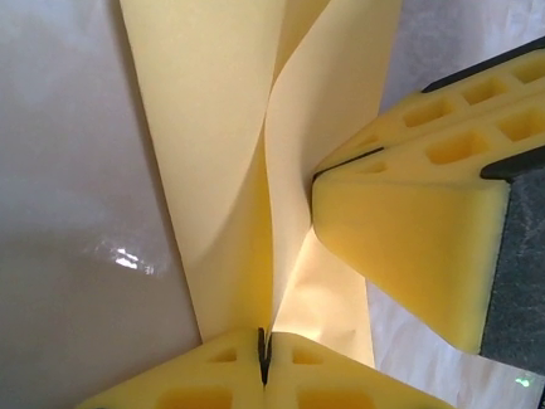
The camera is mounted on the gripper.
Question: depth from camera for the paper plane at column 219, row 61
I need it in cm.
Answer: 8.0 cm

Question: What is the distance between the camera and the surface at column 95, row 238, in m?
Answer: 0.069 m

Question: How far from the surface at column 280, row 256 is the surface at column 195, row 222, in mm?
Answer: 23 mm

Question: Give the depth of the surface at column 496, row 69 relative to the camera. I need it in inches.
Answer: 4.3 in

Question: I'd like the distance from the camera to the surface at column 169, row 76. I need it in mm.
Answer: 73 mm

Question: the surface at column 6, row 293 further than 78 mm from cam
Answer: No

